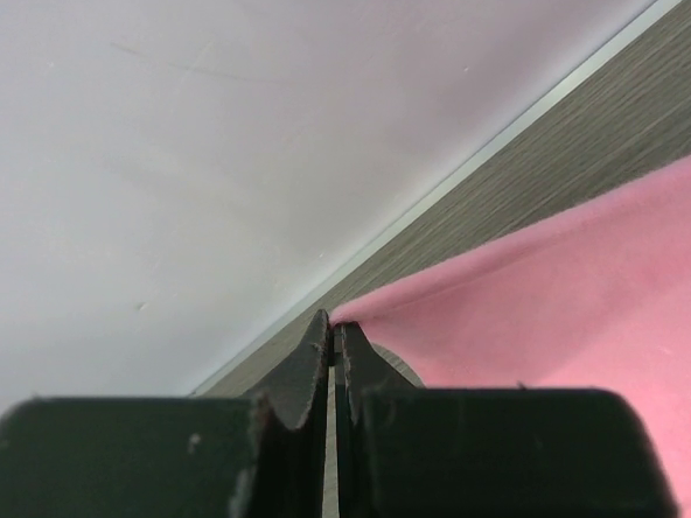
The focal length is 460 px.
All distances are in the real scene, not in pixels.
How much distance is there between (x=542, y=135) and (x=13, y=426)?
0.875 feet

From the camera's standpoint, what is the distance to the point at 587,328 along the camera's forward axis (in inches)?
8.24

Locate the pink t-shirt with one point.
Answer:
[579, 301]

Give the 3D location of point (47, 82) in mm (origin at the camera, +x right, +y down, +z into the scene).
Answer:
(-104, -62, 160)

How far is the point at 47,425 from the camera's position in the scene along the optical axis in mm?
33

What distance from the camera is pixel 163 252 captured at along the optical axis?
25.8 centimetres

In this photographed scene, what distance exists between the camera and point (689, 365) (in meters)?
0.195

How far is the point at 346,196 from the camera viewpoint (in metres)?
0.277

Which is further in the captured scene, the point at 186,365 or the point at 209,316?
the point at 186,365

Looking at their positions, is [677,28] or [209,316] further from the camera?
[209,316]

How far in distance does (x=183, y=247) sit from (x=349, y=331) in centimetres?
16.5

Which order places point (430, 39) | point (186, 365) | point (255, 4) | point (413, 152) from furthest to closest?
point (186, 365)
point (413, 152)
point (430, 39)
point (255, 4)

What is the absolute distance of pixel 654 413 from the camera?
201 millimetres

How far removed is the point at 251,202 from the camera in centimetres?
25.0

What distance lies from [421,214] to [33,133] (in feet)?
0.681

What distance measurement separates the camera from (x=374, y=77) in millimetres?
211

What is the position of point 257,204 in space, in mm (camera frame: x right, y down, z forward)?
(-49, -30, 254)

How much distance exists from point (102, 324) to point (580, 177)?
29.7 centimetres
